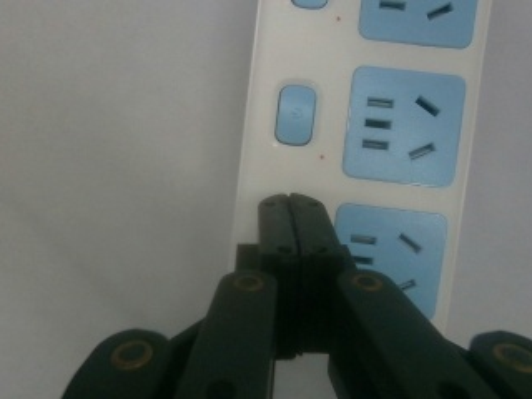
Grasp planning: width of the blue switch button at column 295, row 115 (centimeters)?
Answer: Approximately 1.1 cm.
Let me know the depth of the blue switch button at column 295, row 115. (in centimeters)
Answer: Approximately 11.2 cm.
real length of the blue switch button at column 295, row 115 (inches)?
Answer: Approximately 0.7 in.
